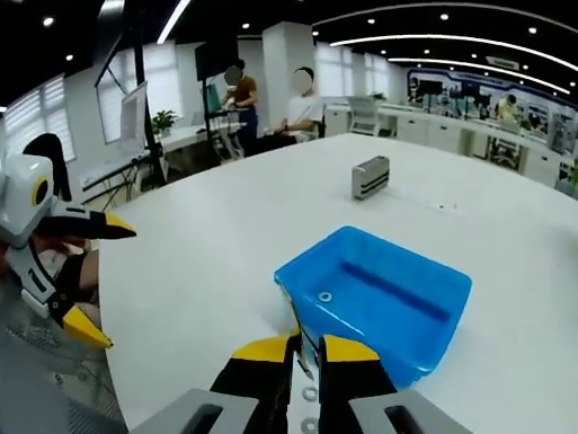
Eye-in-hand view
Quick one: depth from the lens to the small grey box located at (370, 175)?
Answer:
Depth: 46.0cm.
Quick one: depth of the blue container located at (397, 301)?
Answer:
Depth: 24.4cm.
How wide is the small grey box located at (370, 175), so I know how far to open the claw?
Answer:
About 7.5cm, judging by the image.
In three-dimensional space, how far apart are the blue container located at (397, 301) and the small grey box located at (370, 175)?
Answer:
About 28.3cm, straight-line.
